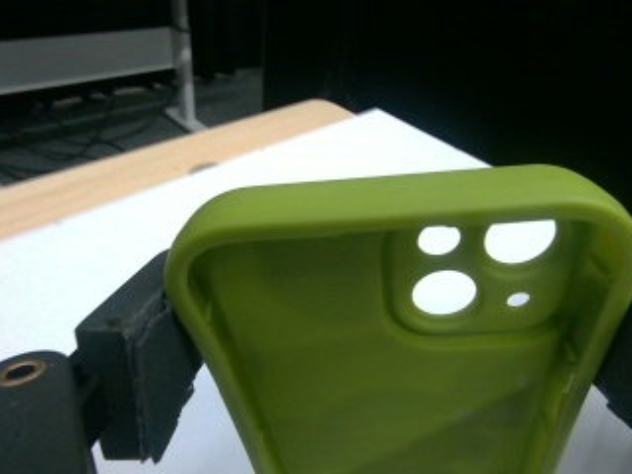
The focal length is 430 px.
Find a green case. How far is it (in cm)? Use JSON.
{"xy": [374, 386], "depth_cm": 9.4}
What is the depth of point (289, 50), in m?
1.488
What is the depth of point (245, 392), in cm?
8.8
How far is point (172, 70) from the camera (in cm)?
206.0
